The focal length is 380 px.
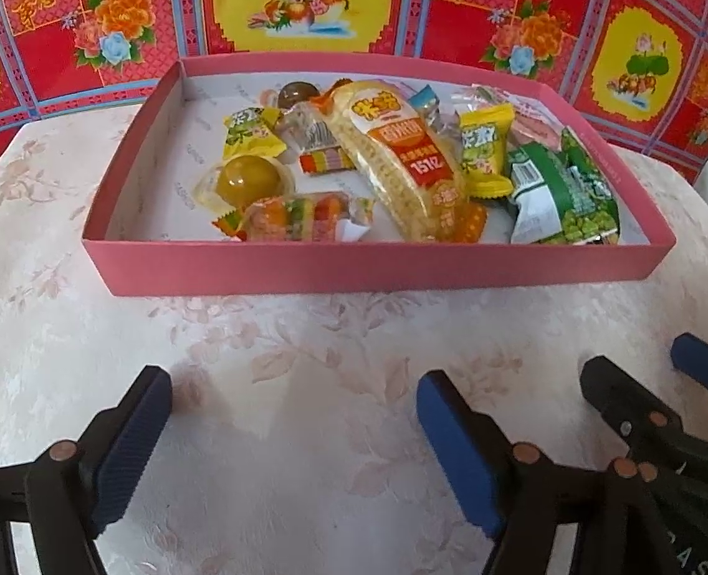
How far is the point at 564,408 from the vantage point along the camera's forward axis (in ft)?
0.420

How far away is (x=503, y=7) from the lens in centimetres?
19.8

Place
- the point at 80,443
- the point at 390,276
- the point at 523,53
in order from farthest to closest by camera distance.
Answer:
the point at 523,53
the point at 390,276
the point at 80,443

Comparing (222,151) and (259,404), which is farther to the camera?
(222,151)

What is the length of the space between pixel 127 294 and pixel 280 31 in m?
0.192

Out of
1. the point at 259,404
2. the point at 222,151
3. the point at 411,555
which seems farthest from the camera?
the point at 222,151

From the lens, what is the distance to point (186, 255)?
0.113 metres

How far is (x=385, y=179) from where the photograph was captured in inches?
6.15

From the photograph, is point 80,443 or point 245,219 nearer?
point 80,443

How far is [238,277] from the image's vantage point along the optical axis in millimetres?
127

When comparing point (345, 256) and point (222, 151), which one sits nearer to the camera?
point (345, 256)

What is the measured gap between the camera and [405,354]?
0.441 ft

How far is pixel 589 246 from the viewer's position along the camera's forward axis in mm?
138

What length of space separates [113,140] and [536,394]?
0.863 feet

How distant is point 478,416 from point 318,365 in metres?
0.058

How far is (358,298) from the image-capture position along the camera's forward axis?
0.475 feet

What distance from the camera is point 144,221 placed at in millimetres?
152

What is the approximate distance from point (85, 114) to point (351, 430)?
0.902 feet

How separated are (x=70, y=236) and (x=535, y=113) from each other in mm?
277

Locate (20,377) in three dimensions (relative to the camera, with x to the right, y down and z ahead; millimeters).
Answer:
(-124, 37, 100)

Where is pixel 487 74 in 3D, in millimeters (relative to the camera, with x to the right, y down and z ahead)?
(106, -156, 241)

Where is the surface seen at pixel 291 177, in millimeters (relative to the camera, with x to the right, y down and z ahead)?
(-30, -53, 177)

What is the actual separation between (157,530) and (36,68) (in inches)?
12.10
